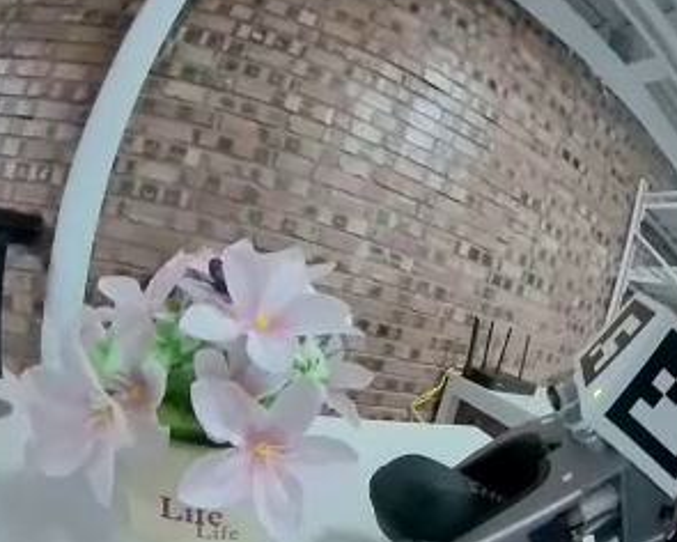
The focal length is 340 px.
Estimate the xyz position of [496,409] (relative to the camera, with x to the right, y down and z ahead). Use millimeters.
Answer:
(485, 415, 927)

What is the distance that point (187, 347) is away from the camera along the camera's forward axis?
0.157 metres

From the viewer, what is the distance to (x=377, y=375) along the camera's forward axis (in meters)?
1.161

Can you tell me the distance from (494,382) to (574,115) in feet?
4.322

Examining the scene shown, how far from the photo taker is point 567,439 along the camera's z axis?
0.145 m

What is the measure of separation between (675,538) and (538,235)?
1450 mm

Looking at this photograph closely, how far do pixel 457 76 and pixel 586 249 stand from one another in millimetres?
975

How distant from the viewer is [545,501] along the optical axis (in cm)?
11.6

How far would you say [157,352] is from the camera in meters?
0.153

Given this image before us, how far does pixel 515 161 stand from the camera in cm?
130.7

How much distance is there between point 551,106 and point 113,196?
5.432ft

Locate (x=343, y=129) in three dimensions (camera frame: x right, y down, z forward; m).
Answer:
(0.006, -0.447, 1.125)

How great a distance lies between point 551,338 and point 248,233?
4.414 feet

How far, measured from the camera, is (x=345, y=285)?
113.0 cm

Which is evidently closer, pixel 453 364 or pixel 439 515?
pixel 439 515

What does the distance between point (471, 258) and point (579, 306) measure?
719 millimetres

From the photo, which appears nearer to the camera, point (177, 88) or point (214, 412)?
point (214, 412)

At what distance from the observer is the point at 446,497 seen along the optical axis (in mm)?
158

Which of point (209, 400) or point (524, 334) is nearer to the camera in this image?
point (209, 400)

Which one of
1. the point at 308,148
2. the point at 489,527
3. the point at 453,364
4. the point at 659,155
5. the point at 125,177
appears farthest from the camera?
the point at 659,155

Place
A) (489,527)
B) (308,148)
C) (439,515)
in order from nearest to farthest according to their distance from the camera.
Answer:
(489,527) < (439,515) < (308,148)

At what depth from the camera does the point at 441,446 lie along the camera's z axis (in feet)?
1.498

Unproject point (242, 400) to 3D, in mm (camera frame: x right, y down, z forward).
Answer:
(-39, 49, 130)
